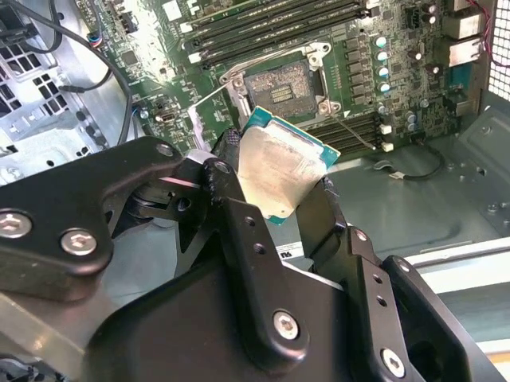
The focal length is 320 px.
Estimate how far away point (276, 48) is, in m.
0.274
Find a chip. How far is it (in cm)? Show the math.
Location: (280, 155)
Endpoints: (239, 147), (310, 189)
Size in the image = sqrt((310 - 239)**2 + (189 - 147)**2) = 82 px
Actual size ~ 3.9 cm
Distance = focal length * actual size / size in the image = 320 * 3.9 / 82 = 15.2 cm
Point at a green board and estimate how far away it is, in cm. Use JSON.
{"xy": [398, 72], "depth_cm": 28.3}
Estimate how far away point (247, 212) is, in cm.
9.0
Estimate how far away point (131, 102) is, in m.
0.284
